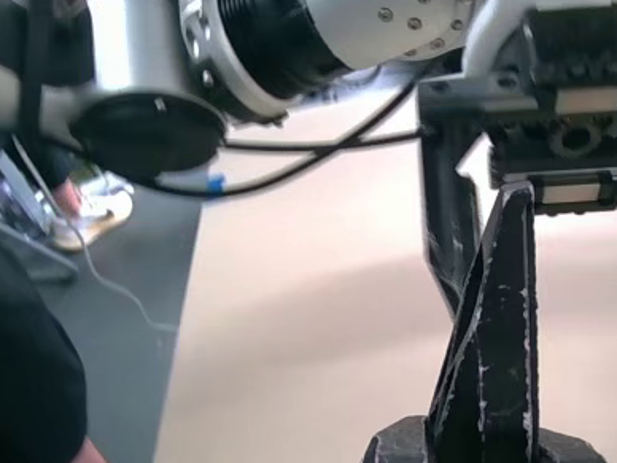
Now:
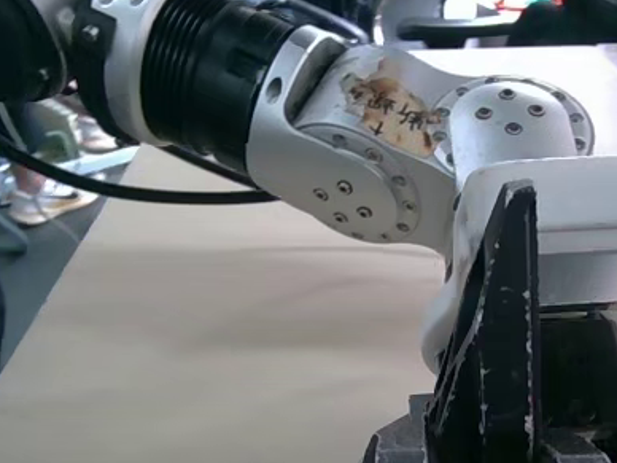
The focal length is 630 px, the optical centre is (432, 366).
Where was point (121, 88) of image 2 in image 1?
moved
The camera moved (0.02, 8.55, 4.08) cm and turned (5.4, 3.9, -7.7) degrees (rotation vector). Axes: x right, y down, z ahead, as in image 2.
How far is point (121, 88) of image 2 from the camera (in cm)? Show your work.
In image 1: it moved, so can't triangulate
Depth by eye ~ 21.1 cm
